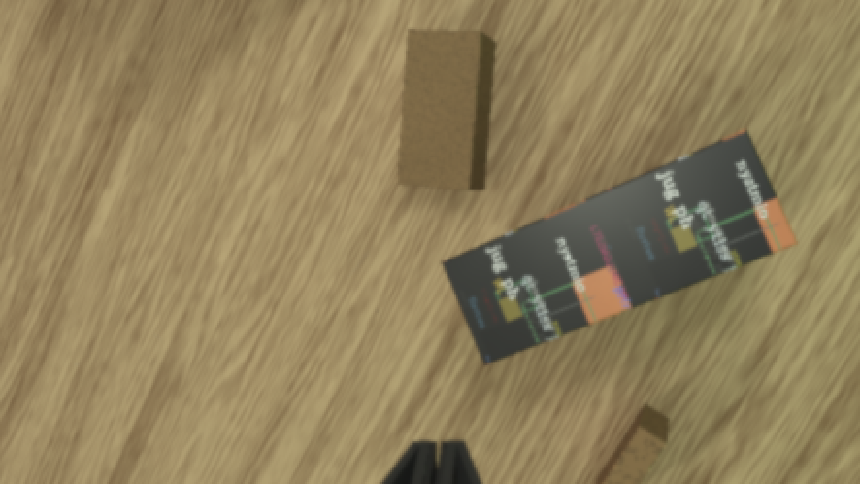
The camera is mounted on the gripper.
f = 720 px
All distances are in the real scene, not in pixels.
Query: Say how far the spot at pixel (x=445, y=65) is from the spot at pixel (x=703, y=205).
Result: ~18.6cm.
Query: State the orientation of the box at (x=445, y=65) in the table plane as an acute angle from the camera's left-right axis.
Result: ~86 degrees.
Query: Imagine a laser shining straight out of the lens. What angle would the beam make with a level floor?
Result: ~69 degrees.
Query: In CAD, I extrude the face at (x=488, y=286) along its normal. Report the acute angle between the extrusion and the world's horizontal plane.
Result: ~90 degrees.
